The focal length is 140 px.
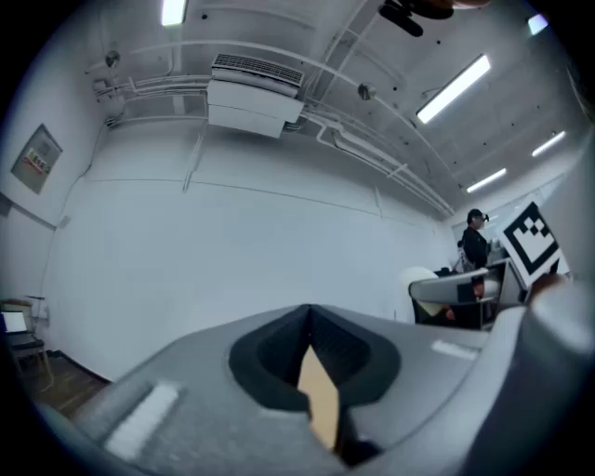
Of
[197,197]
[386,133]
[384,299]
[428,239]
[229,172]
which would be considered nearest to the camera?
[197,197]

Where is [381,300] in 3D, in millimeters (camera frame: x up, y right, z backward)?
(-813, 1040, -1562)

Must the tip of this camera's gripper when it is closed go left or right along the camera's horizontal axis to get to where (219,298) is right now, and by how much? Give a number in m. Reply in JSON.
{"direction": "left", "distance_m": 0.637}

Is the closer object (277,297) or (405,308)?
(277,297)

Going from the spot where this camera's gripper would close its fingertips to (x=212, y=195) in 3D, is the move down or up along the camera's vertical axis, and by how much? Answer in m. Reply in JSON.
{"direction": "up", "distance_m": 0.445}

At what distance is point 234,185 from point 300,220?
2.496ft

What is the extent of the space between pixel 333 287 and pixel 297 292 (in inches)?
15.49

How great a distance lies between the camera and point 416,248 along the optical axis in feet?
7.437

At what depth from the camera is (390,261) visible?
6.007ft

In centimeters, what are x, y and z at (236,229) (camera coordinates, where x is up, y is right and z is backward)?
(7.3, -56.1, -117.1)

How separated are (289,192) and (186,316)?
1.493 meters

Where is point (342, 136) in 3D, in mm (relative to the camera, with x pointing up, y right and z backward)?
(1135, 472, -1337)

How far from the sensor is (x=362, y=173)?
2202mm

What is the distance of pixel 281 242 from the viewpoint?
1295 mm

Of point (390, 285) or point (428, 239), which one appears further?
point (428, 239)

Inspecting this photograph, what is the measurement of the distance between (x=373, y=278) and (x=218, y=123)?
100.41 inches

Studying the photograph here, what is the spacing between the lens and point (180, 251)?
93.4cm

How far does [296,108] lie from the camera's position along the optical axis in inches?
43.14

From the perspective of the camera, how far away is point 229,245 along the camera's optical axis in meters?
1.107

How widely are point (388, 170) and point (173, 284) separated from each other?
2841mm

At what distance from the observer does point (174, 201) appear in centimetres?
100.2

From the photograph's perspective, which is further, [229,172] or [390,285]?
[390,285]

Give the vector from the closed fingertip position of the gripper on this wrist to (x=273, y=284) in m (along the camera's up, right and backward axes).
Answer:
(-0.348, -0.236, -1.048)

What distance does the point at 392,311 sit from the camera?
1.591 meters

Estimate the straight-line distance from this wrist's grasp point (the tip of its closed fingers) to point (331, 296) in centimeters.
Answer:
136.2

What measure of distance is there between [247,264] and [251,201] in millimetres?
607

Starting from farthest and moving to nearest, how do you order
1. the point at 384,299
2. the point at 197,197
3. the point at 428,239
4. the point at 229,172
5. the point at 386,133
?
the point at 428,239
the point at 386,133
the point at 384,299
the point at 229,172
the point at 197,197
